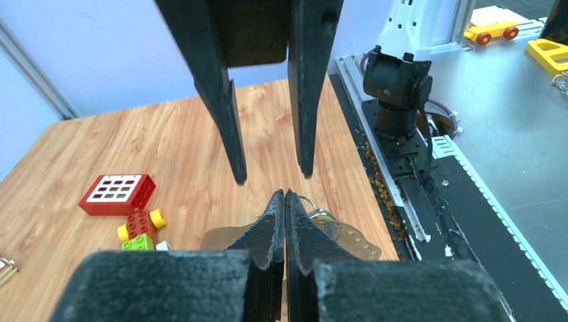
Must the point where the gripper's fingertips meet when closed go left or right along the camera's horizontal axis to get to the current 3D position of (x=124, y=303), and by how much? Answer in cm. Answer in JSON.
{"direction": "left", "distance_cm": 1.6}

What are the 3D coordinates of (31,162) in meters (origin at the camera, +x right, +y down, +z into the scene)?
(-0.552, -0.003, 0.614)

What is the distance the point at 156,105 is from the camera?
2.306 feet

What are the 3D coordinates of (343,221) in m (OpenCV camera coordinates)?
(0.076, 0.079, 0.401)

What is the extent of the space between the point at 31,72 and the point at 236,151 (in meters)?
0.81

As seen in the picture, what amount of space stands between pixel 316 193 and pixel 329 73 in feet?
1.32

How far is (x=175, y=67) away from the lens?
71.2 cm

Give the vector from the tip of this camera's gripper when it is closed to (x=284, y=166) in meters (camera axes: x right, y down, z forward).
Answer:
(-0.007, -0.012, 0.343)

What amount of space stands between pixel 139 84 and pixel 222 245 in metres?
0.55

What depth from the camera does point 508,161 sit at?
0.43 metres

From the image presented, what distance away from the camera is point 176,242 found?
41.7 centimetres

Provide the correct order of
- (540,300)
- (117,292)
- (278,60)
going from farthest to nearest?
1. (540,300)
2. (278,60)
3. (117,292)

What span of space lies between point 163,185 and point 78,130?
351 mm

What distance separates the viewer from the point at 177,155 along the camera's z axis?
55.5 cm

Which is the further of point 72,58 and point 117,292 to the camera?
point 72,58

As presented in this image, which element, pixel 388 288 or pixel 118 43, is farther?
pixel 118 43

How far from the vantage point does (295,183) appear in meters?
0.46

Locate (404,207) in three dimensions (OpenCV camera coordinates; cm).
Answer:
(16.0, 6.1, 40.2)

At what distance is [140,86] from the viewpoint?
0.74 metres

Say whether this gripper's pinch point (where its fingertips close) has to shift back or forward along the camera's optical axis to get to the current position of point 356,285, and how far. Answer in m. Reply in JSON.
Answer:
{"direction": "back", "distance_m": 0.117}

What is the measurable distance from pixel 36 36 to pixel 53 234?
47.3 cm

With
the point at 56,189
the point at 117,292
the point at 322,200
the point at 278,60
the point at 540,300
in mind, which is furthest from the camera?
the point at 56,189

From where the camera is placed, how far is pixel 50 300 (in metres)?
0.38

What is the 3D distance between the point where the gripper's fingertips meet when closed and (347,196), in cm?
29.5

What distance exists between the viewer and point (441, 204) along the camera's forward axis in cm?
39.2

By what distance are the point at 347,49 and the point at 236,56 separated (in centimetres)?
62.3

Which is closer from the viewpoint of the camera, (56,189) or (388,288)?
(388,288)
